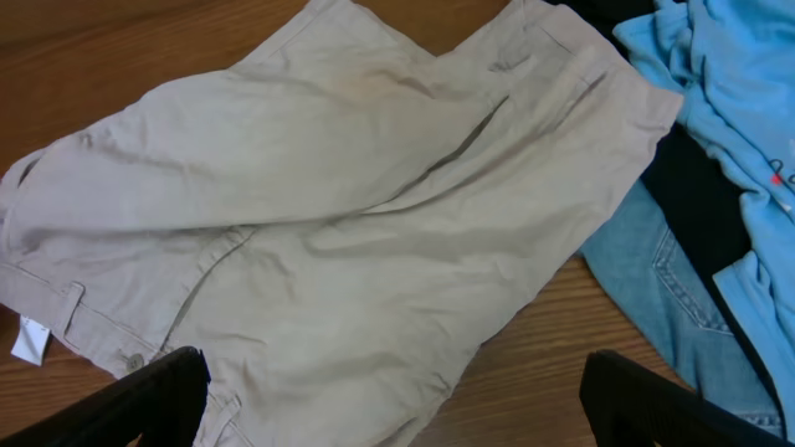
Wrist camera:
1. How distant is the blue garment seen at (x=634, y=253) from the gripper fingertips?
32.3 centimeters
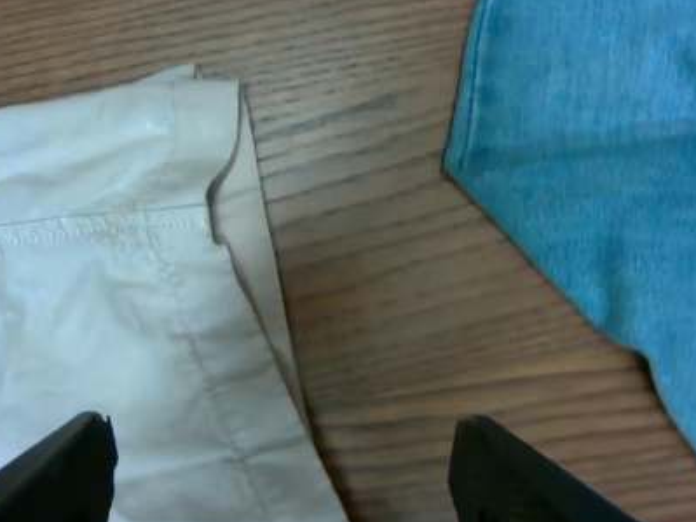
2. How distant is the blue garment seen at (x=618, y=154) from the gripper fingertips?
18.9 centimeters
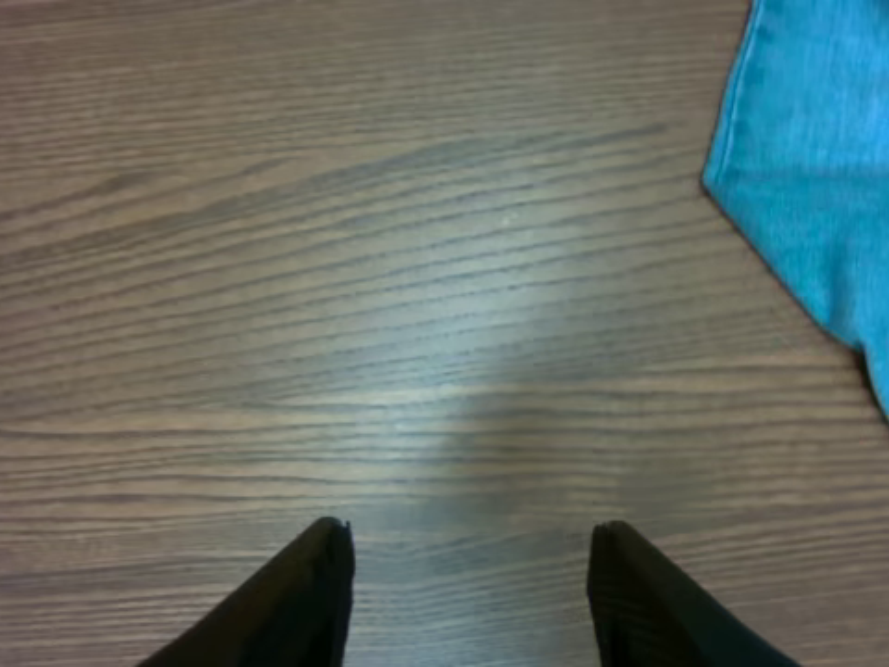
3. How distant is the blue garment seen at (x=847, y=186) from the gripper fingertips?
27.4 centimeters
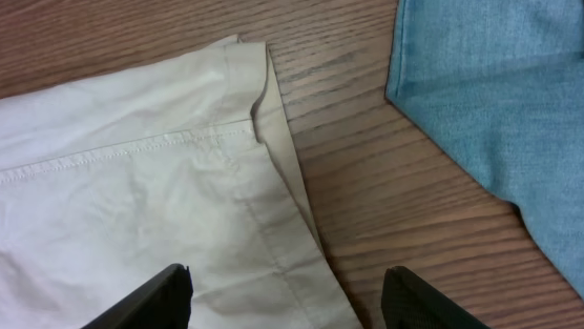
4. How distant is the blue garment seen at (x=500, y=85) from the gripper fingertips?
18.9 centimeters
